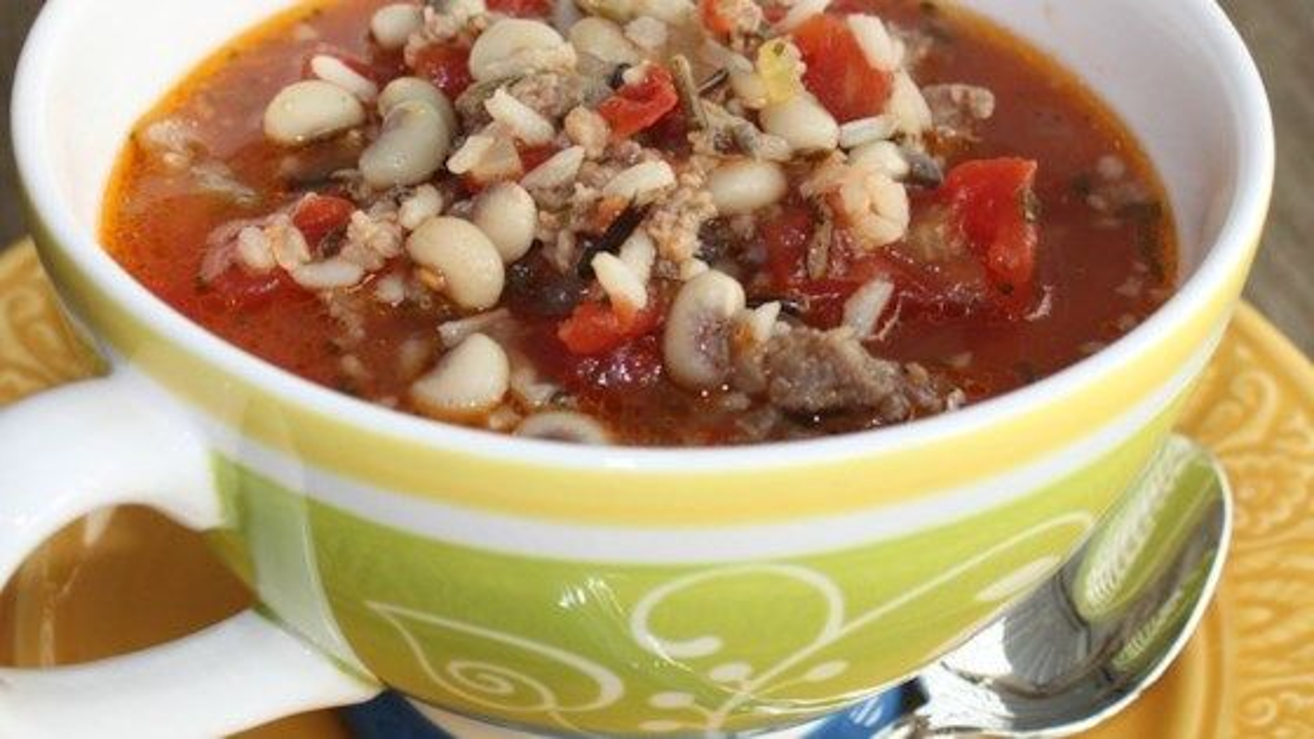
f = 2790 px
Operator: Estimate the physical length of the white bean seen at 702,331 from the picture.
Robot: 11 mm
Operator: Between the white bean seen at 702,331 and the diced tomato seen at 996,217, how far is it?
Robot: 39 mm
